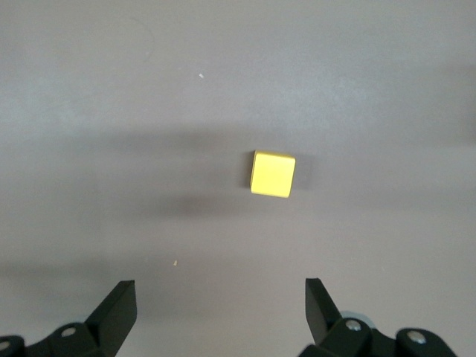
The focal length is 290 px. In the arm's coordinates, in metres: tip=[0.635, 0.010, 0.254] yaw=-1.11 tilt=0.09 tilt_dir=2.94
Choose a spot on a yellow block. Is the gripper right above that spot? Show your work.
Yellow block: at (273, 169)
Going straight down, the gripper lands at: (240, 188)
Gap right in the image: about 0.043 m
Gap up in the image: about 0.035 m
Image right, in the arm's axes = (cos(yaw), sin(yaw)) = (cos(-1.11), sin(-1.11)) = (0.445, -0.896)
Image up, in the arm's axes = (-sin(yaw), cos(yaw)) = (0.896, 0.445)
Move = gap right * image right + gap up * image up = 0.043 * (0.445, -0.896) + 0.035 * (0.896, 0.445) = (0.050, -0.023) m
Goal = tip + move = (0.635, 0.010) + (0.050, -0.023) = (0.685, -0.013) m
Distance to move = sqrt(0.050^2 + (-0.023)^2) = 0.055 m
Lined up (within 0.02 m)? 0.055 >= 0.02, so no
